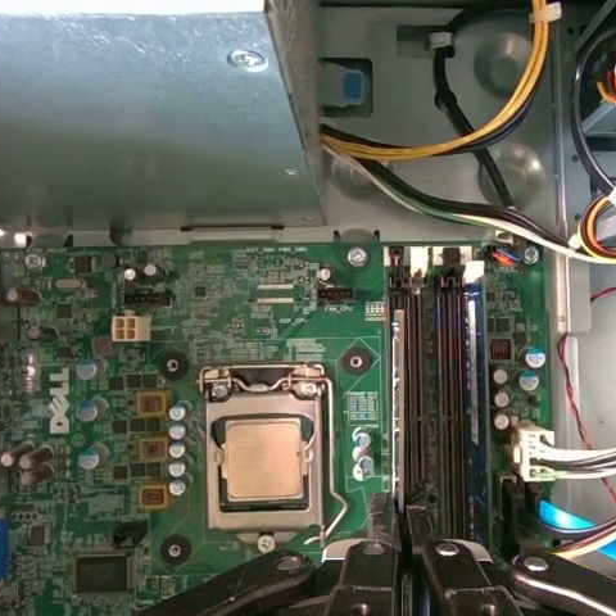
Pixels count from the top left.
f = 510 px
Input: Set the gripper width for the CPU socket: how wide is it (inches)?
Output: 1.8
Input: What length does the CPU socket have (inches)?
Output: 2.6
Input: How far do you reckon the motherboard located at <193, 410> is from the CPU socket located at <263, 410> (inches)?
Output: 1.1
